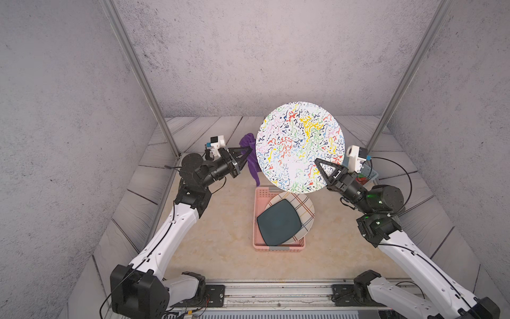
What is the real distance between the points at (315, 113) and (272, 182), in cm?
22.9
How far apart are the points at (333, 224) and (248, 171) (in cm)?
53.8
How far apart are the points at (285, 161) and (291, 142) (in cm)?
5.4
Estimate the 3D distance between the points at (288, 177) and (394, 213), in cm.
26.0
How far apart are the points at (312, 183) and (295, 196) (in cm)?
39.2
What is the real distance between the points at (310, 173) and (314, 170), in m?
0.015
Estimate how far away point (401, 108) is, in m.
0.979
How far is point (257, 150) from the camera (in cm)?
53.7
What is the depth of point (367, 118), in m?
1.088
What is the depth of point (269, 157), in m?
0.549
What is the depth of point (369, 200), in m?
0.510
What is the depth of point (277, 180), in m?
0.550
